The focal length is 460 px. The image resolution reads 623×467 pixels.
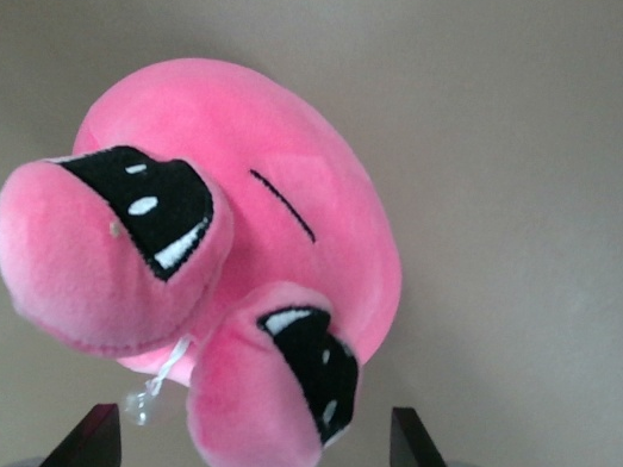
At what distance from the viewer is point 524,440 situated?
0.328 meters

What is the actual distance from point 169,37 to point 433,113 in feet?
0.548

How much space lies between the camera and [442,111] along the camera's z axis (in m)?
0.281

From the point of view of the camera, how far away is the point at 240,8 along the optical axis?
276mm

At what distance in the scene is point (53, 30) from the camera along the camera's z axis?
287 mm

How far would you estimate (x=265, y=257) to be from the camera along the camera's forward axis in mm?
155

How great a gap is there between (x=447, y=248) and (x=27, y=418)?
0.353 meters

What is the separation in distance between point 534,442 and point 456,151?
21.5 cm

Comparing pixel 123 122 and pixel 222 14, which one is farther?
pixel 222 14

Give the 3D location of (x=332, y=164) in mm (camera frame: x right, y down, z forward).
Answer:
(9, -28, 192)

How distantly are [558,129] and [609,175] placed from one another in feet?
0.140

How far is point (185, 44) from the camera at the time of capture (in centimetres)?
28.3

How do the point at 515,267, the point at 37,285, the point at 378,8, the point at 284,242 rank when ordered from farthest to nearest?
the point at 515,267, the point at 378,8, the point at 284,242, the point at 37,285

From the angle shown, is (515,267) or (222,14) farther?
(515,267)

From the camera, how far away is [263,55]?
0.922ft

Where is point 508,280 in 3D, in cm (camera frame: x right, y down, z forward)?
(12.7, 3.1, 30.2)

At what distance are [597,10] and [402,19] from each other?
0.346 ft

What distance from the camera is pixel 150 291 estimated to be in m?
0.108

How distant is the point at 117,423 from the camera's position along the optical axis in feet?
0.468

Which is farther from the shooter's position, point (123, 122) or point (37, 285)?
point (123, 122)

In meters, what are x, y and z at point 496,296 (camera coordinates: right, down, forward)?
(0.120, 0.041, 0.305)

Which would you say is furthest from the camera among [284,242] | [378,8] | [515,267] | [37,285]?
[515,267]
